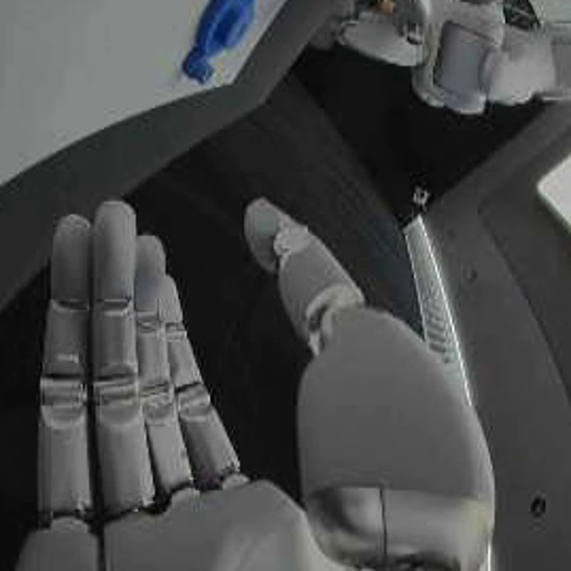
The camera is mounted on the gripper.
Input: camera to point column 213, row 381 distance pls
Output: Maybe 59.5cm.
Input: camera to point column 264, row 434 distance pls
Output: Maybe 64.1cm.
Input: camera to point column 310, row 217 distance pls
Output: Maybe 116.5cm.
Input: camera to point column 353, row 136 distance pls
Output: Maybe 198.0cm.
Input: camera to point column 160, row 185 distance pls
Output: Maybe 69.8cm.
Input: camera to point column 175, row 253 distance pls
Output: Maybe 65.4cm.
